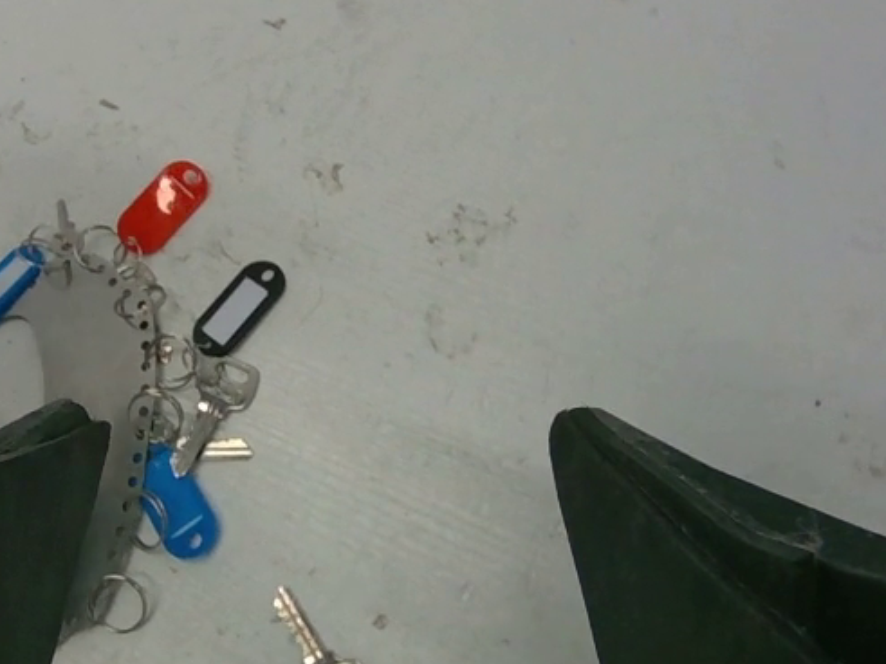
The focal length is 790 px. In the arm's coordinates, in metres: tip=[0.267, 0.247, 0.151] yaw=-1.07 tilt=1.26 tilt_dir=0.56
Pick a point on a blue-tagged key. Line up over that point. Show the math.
Blue-tagged key: at (2, 285)
Where the gripper would land: (407, 520)
Offset right in the image: about -0.180 m
Offset up in the image: about 0.109 m
Image right, in the arm's axes = (cos(yaw), sin(yaw)) = (cos(-1.07), sin(-1.07)) = (0.480, -0.877)
Image up, in the arm's axes = (-sin(yaw), cos(yaw)) = (0.877, 0.480)
Move = offset right * image right + offset up * image up = -0.180 * (0.480, -0.877) + 0.109 * (0.877, 0.480) = (0.009, 0.210) m
New position = tip + move = (0.267, 0.247) + (0.009, 0.210) = (0.276, 0.457) m
Length of the move = sqrt(0.009^2 + 0.210^2) = 0.210 m
Lined up before moving (within 0.02 m)? 0.210 >= 0.02, so no
